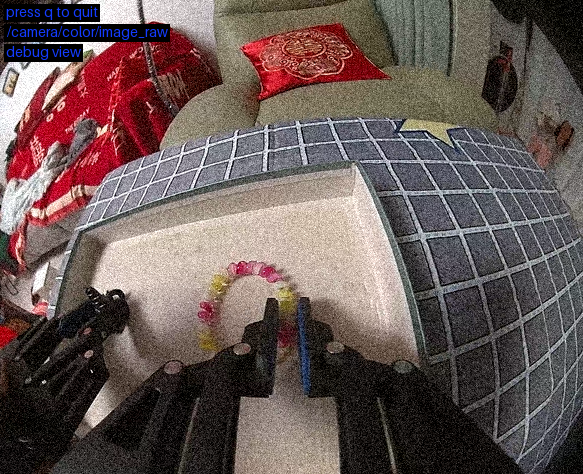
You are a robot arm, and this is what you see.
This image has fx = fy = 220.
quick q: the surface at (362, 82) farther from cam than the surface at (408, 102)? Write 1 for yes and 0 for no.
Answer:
1
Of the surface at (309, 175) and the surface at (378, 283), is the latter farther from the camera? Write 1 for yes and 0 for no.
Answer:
0
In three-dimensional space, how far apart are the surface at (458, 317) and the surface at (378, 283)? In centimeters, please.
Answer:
approximately 6.4 centimeters
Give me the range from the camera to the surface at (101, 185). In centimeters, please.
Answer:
approximately 27.6 centimeters
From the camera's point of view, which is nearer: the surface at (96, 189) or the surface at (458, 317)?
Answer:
the surface at (458, 317)
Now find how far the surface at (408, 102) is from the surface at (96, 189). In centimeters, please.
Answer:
approximately 70.4 centimeters
